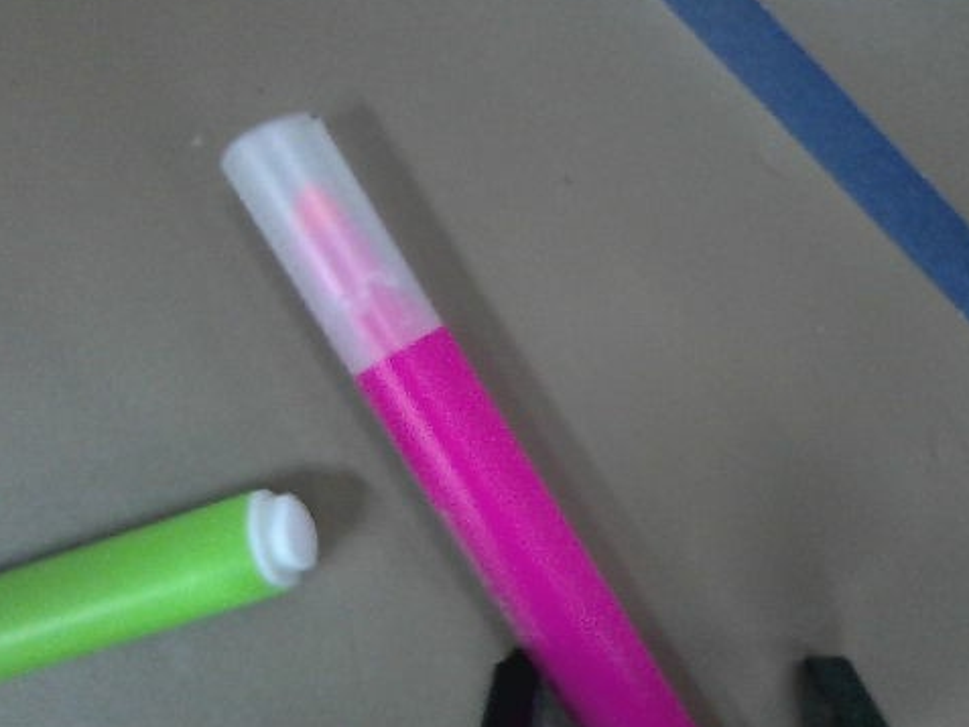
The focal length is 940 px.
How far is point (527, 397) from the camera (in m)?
0.142
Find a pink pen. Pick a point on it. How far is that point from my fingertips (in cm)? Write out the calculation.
Where the fingertips would meet: pixel (671, 718), depth ≈ 16.0 cm
Pink pen: pixel (287, 171), depth ≈ 12.8 cm
Forward = object depth - fingertip depth = 12.8 - 16.0 = -3.2 cm
Right of the fingertips ≈ -5.5 cm
Down from the fingertips ≈ -8.6 cm
Total distance = √(forward² + right² + down²) = √((-3.2)² + (-5.5)² + (-8.6)²) = 10.7 cm
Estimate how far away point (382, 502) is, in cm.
14.3
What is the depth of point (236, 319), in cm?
13.9
